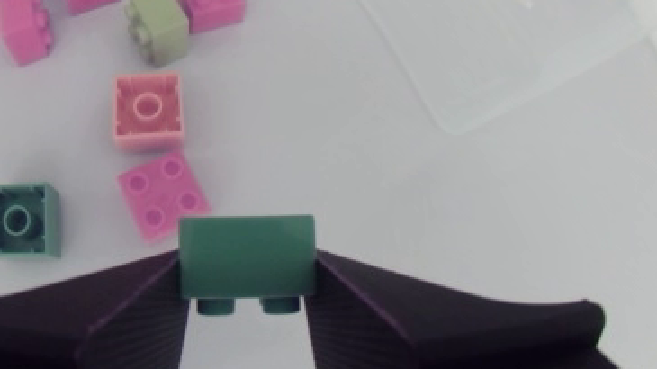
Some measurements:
nearest pick (the spot at pixel x=267, y=191, the spot at pixel x=468, y=153): spot at pixel x=267, y=191
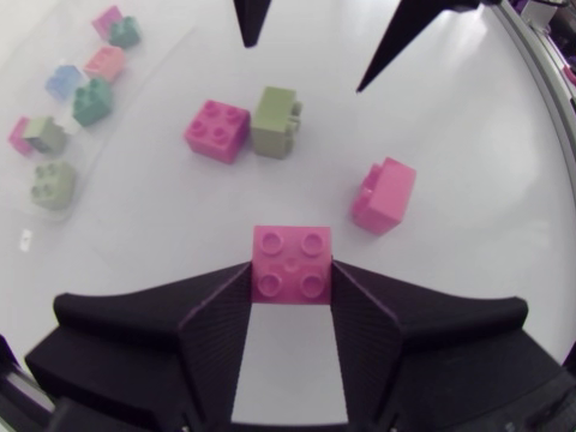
nearest pick (the spot at pixel x=435, y=253, the spot at pixel x=381, y=203): spot at pixel x=381, y=203
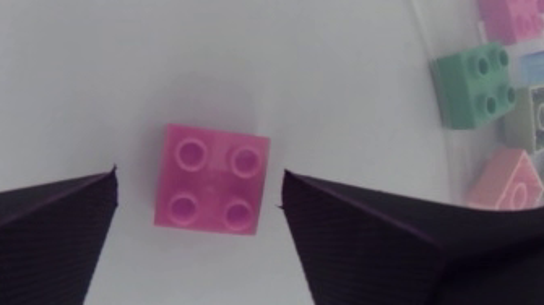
nearest pick (the spot at pixel x=445, y=135, the spot at pixel x=0, y=41): spot at pixel x=0, y=41
